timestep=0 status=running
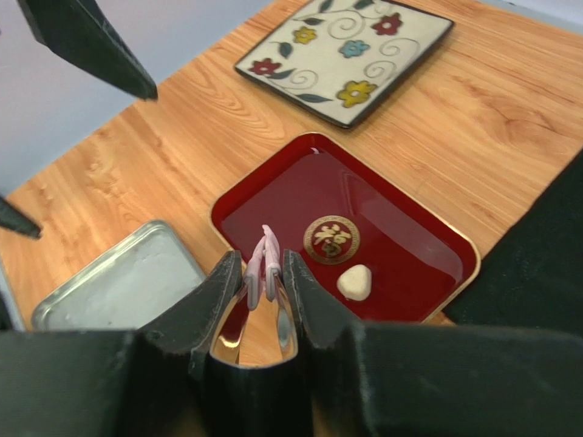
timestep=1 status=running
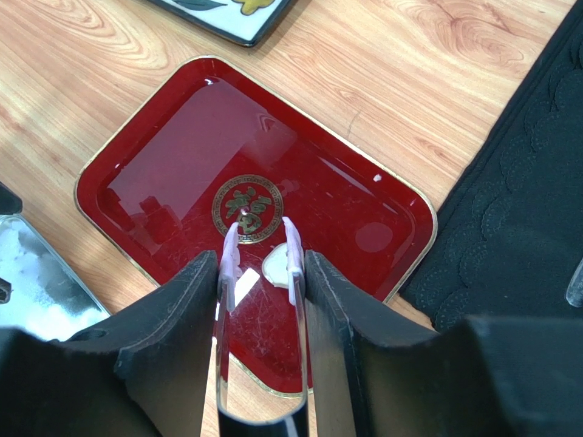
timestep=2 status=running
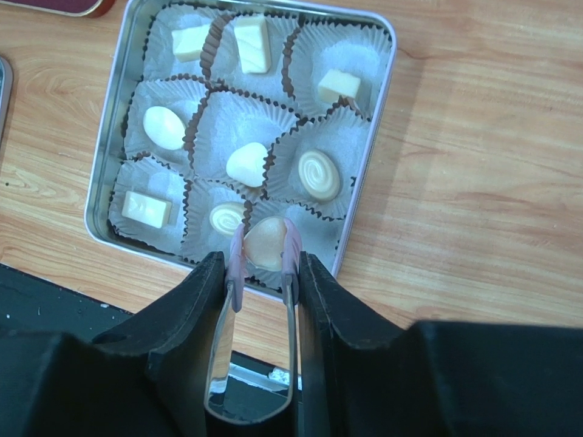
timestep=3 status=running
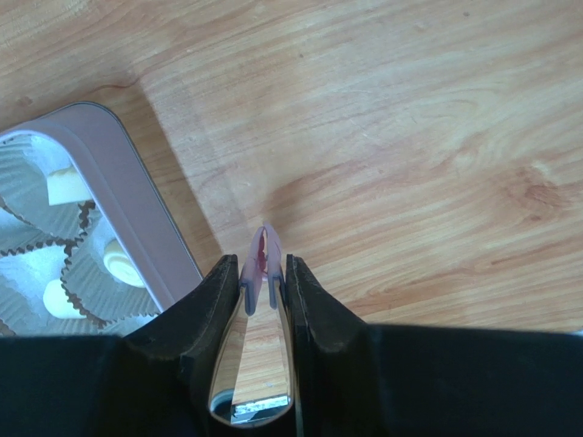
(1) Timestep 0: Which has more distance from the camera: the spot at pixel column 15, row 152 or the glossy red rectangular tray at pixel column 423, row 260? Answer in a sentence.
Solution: The spot at pixel column 15, row 152 is more distant.
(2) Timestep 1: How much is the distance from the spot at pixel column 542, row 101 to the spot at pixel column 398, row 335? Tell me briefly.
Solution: About 29.9 cm, straight-line.
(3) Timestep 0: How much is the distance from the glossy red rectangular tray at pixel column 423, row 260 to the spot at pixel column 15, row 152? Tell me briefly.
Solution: Straight line: 59.2 cm.
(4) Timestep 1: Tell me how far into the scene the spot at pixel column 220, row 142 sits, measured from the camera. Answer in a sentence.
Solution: It's 31.4 cm away.
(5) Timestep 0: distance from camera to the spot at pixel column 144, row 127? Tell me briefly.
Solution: Maybe 54.9 cm.
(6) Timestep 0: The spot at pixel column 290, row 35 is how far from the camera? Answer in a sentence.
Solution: It's 56.4 cm away.
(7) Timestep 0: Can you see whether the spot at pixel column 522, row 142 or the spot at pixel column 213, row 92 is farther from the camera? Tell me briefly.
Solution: Looks like the spot at pixel column 213, row 92.
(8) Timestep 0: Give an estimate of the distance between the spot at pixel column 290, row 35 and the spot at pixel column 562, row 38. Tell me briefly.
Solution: About 33.3 cm.
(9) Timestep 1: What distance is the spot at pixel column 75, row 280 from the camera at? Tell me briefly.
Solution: 29.0 cm from the camera.
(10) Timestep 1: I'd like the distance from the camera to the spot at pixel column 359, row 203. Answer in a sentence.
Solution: I'd say 29.4 cm.
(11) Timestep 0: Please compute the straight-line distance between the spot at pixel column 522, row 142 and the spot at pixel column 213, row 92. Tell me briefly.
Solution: Just about 38.9 cm.
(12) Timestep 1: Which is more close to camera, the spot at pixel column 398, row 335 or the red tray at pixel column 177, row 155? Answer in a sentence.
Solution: That would be the spot at pixel column 398, row 335.
